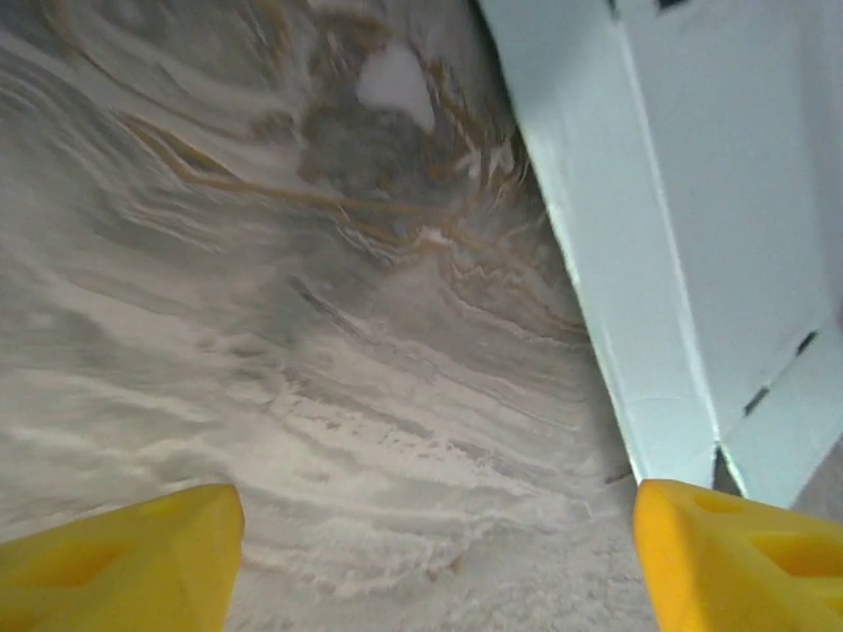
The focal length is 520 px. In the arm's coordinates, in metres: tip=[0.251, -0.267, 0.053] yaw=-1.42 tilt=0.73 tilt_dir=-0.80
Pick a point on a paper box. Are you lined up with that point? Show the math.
Paper box: pixel (698, 198)
Going straight down, the gripper lands at: (344, 458)
Gap right in the image: about 0.116 m
Gap up in the image: about 0.069 m
Image right, in the arm's axes = (cos(yaw), sin(yaw)) = (cos(-1.42), sin(-1.42)) = (0.150, -0.989)
Image up, in the arm's axes = (-sin(yaw), cos(yaw)) = (0.989, 0.150)
Move = gap right * image right + gap up * image up = 0.116 * (0.150, -0.989) + 0.069 * (0.989, 0.150) = (0.086, -0.104) m
New position = tip + move = (0.251, -0.267) + (0.086, -0.104) = (0.337, -0.371) m
Distance to move = sqrt(0.086^2 + (-0.104)^2) = 0.135 m
Lined up (within 0.02 m)? 0.135 >= 0.02, so no
